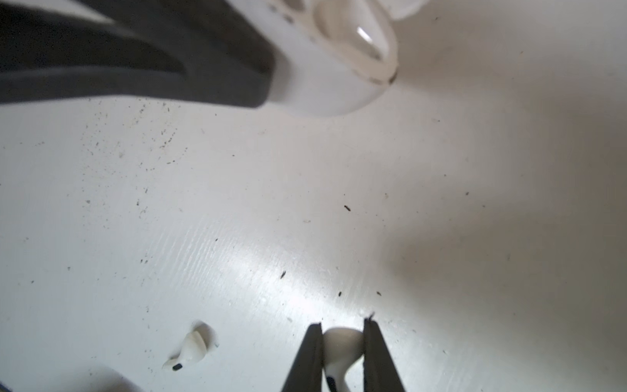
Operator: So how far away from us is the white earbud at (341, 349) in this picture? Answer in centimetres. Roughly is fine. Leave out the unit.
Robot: 9
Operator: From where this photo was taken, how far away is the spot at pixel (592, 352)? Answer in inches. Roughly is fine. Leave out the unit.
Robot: 5
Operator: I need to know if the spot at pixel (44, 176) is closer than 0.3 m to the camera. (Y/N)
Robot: Y.
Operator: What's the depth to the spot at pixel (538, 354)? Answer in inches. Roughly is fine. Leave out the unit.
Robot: 5
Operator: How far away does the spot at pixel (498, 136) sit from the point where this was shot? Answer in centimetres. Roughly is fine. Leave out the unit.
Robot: 13
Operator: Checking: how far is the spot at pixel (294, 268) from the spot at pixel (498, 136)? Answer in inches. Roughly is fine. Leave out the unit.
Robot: 5
